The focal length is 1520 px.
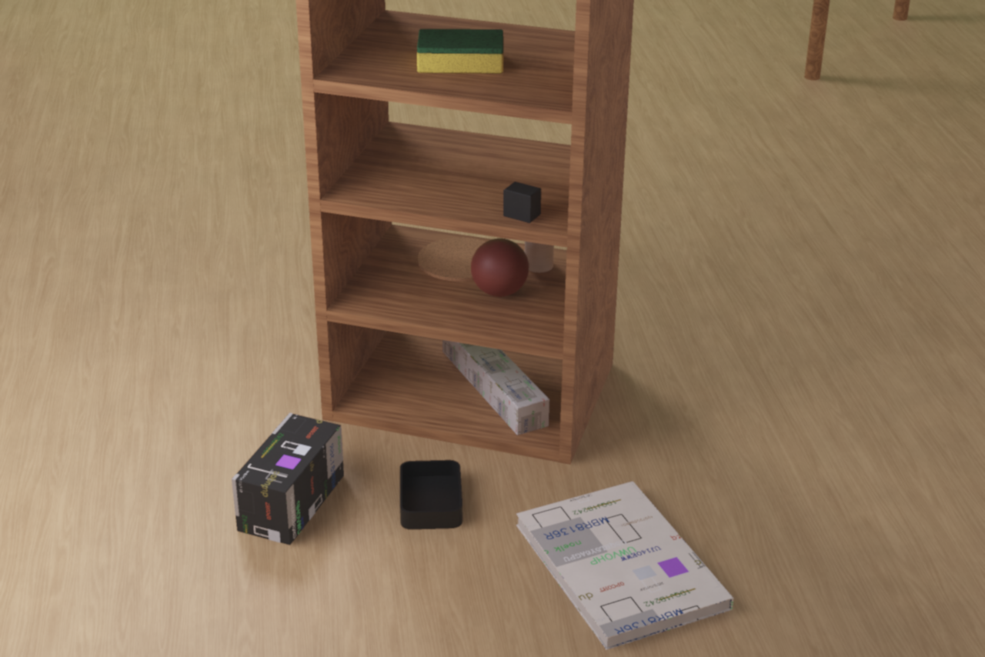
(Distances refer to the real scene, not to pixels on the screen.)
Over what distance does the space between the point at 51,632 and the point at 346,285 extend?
20.37 inches

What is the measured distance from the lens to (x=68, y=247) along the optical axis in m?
2.157

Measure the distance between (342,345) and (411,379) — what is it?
4.23 inches

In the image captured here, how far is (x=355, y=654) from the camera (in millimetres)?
1467

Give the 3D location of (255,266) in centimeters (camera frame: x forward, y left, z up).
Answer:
(211.3, 33.0, 8.6)

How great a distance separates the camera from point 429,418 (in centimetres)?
178.0

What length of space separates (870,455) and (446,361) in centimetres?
52.1

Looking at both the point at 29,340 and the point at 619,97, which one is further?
the point at 29,340

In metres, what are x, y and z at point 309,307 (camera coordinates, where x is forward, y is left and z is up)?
(2.021, 0.243, 0.028)

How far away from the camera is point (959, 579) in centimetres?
156.5

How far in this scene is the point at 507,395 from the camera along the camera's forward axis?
5.749 feet

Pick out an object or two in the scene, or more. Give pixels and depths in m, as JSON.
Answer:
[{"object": "ball", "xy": [499, 267], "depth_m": 1.703}]

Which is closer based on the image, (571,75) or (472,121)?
(571,75)

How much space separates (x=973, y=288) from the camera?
207.7 cm

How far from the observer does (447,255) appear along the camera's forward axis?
182.2 cm

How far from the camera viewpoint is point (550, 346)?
165.6 cm

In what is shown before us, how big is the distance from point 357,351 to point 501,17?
1.299 meters

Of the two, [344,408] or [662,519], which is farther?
[344,408]
